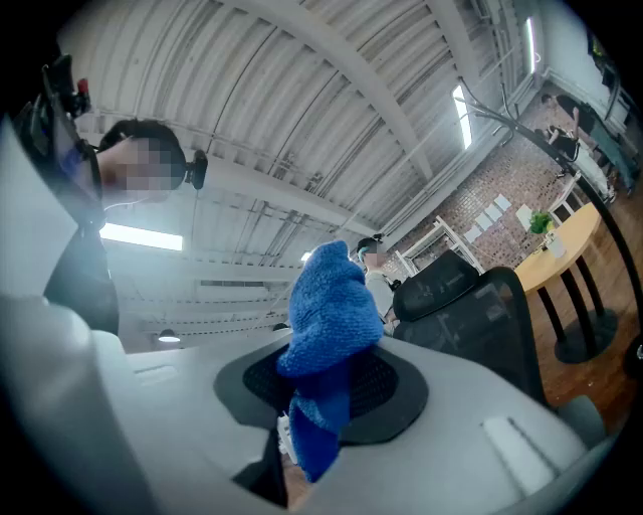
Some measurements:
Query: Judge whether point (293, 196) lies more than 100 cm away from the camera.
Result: yes
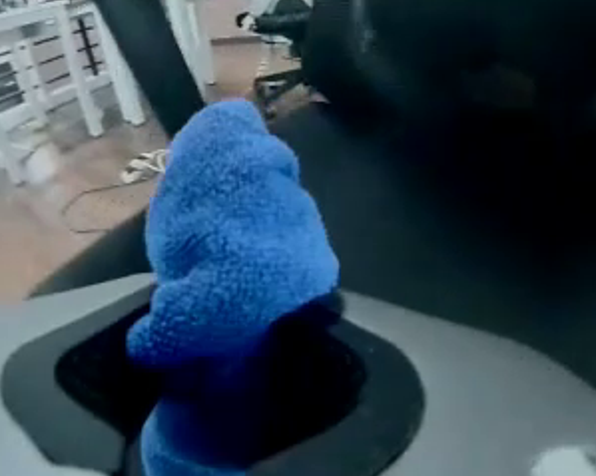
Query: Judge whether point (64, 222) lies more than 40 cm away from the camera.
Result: yes
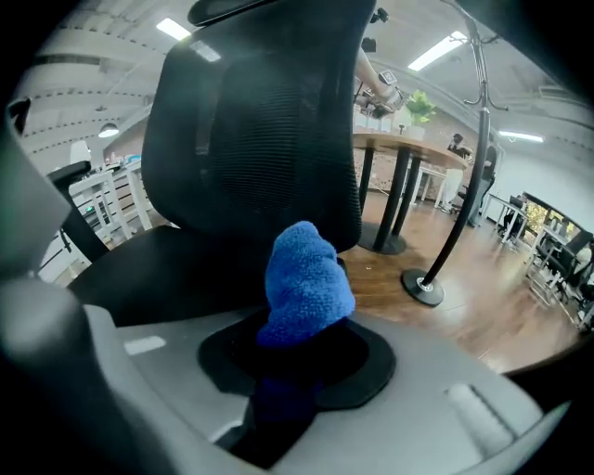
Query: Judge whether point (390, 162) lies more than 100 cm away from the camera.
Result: yes
